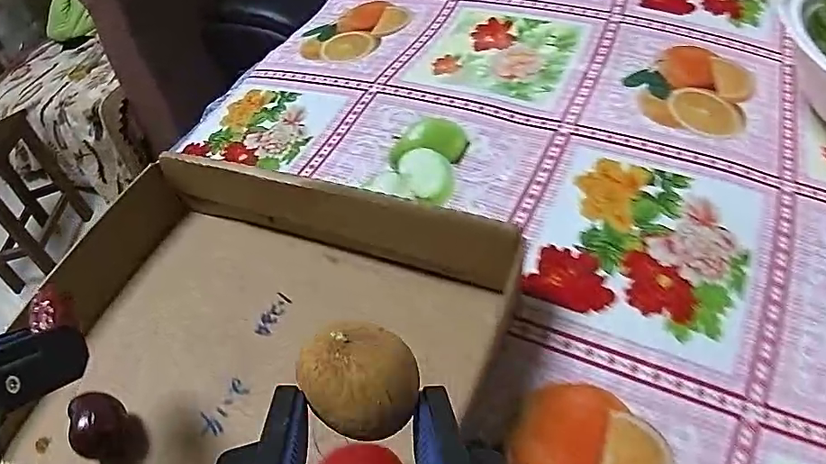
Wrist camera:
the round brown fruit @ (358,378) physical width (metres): 0.03
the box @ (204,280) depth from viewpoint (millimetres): 269
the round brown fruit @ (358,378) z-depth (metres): 0.11
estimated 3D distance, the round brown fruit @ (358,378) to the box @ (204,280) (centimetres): 18
